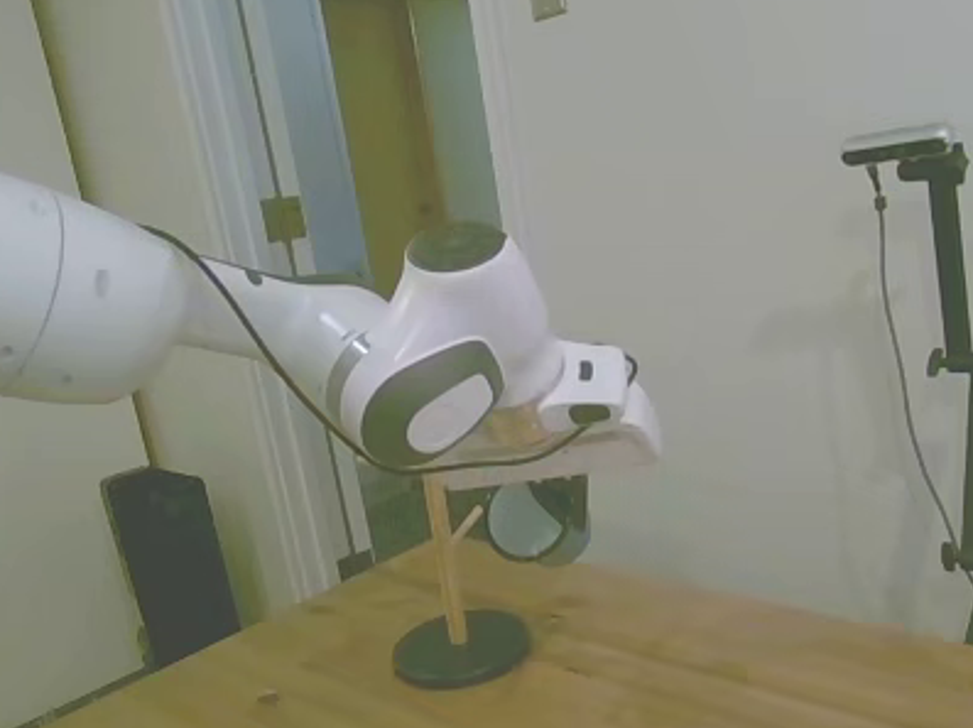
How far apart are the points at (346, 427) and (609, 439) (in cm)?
22.7
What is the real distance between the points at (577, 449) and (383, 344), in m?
0.216
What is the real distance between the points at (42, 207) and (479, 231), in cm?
27.5
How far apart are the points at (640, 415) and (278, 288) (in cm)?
29.1
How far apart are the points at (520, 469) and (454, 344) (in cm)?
19.7
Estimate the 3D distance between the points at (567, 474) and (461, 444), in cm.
9.9
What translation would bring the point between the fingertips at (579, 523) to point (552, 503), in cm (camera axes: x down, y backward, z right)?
-2.2, 3.9, -2.4
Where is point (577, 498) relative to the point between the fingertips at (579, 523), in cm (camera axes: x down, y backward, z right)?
-2.7, 4.6, -0.2
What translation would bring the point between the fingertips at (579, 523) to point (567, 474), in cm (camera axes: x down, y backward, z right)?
-5.0, 7.2, -1.0
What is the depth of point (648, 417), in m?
0.787
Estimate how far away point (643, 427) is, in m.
0.777
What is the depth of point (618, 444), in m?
0.802
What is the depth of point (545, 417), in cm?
74.6
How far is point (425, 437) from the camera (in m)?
0.665
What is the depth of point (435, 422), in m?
0.663
